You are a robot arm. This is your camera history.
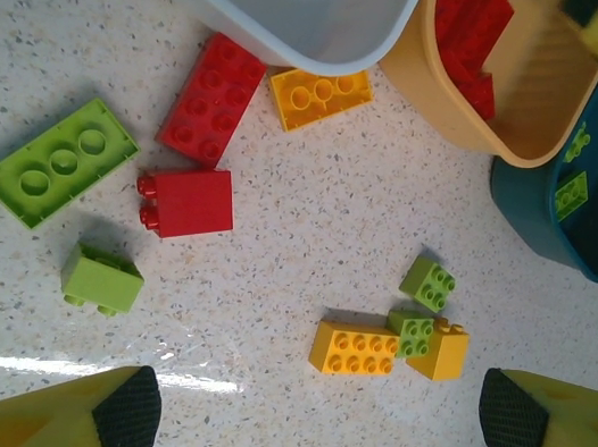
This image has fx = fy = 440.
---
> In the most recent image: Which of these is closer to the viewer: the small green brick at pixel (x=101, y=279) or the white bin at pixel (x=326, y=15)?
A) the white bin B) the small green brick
B
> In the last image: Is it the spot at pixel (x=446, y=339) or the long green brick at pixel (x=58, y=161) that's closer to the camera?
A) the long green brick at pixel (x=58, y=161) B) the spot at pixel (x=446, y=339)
A
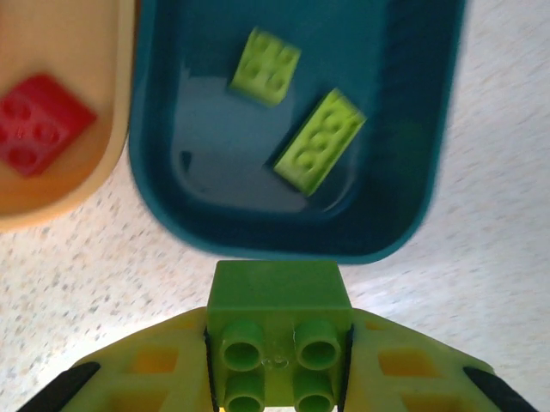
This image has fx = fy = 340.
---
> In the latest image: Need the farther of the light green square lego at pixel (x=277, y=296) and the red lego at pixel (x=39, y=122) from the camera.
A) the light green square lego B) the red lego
B
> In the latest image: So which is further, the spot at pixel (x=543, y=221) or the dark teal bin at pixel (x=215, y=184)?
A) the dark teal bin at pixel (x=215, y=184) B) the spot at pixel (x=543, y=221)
B
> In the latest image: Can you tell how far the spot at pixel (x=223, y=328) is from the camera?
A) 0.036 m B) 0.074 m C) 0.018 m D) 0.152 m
B
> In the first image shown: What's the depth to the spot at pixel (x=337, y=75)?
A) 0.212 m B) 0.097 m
A
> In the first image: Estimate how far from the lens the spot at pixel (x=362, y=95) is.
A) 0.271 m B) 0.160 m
A
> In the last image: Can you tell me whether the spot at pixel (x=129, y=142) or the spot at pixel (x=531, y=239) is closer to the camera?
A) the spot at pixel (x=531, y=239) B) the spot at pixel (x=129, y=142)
B
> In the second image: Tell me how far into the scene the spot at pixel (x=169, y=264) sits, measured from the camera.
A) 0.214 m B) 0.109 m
A
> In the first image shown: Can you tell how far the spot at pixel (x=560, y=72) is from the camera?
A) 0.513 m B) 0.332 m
B
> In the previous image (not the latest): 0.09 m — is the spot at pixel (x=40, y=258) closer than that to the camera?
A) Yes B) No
B
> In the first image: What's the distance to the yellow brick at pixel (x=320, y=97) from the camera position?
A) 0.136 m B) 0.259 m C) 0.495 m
B
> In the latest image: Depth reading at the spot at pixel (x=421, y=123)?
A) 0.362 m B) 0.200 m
B
